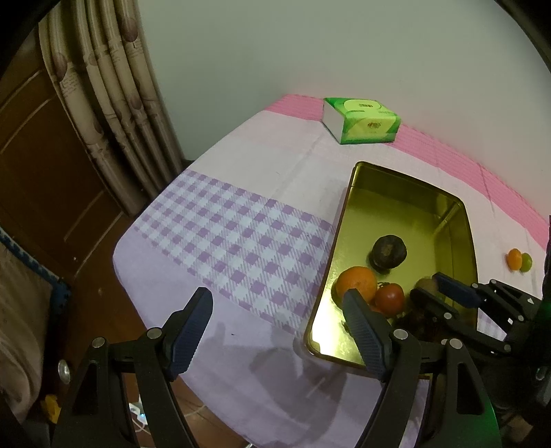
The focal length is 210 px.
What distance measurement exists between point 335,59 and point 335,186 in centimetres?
36.9

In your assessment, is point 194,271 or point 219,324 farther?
point 194,271

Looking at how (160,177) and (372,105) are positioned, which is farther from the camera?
(160,177)

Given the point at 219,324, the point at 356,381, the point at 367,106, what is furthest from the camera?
the point at 367,106

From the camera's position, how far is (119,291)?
779mm

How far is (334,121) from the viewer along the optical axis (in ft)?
1.140

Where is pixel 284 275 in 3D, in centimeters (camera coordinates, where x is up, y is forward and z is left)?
(-4.6, 22.1, -0.9)

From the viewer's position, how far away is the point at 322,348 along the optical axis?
176 millimetres

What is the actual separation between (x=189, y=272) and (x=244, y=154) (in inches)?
8.59

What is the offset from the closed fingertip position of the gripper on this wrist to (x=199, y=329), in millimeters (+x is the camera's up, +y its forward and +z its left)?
(-13, -40, 37)

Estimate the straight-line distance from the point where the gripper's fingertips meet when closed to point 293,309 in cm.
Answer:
8.3

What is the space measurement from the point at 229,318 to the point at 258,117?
16.30 inches

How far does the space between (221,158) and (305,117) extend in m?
0.218

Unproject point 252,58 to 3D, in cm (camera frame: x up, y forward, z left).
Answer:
(50.3, 46.1, 6.9)

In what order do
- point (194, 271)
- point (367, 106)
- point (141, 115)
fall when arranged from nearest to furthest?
point (194, 271), point (367, 106), point (141, 115)

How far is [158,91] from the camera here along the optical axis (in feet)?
2.327

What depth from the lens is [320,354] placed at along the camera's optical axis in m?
0.137

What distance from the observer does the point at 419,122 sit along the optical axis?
0.386 m

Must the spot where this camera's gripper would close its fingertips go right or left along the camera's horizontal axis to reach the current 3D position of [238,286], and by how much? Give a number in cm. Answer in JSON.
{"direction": "left", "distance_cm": 4.0}

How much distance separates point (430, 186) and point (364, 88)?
1.116ft

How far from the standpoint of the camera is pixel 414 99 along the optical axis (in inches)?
13.84

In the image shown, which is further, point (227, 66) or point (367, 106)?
point (227, 66)

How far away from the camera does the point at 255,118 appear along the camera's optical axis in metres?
0.426

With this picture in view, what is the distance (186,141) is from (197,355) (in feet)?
3.362

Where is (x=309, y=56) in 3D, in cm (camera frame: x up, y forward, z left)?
(44.4, 39.8, -8.4)

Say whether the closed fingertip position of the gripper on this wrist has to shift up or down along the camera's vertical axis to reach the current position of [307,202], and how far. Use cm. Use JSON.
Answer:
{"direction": "up", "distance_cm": 7.4}

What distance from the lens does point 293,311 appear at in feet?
0.654
